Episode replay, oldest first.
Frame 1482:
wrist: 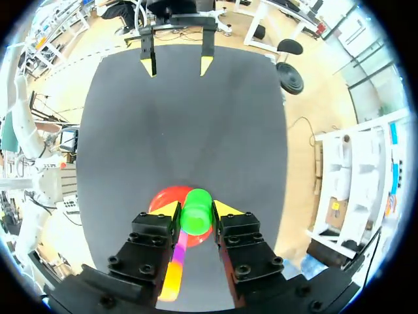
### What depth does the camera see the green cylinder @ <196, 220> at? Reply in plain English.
Depth: 78 millimeters.

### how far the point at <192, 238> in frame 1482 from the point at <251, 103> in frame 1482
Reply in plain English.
roughly 405 millimeters

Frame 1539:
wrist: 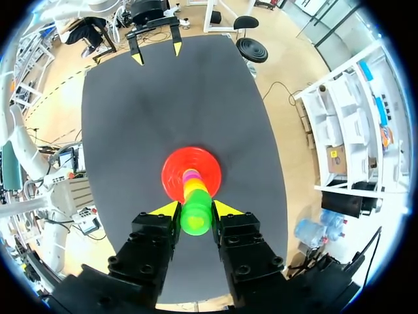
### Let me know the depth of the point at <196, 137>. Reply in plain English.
409 millimeters.

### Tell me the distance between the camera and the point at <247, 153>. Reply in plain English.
About 417 millimeters from the camera.

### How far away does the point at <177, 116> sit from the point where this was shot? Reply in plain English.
Maybe 409 millimeters.

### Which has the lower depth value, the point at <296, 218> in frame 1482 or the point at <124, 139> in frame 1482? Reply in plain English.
Going with the point at <124, 139> in frame 1482.

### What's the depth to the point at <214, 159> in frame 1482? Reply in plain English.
It's 348 millimeters away.

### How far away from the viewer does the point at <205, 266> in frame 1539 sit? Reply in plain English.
I'd estimate 368 millimeters.

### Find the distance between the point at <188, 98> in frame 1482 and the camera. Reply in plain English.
Depth: 358 millimeters.

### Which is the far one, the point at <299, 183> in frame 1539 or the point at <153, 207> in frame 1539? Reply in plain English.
The point at <299, 183> in frame 1539 is further away.

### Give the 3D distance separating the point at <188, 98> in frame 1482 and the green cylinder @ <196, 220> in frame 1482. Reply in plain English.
~340 millimeters

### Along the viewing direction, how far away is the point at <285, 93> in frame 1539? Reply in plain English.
Roughly 1264 millimeters from the viewpoint.

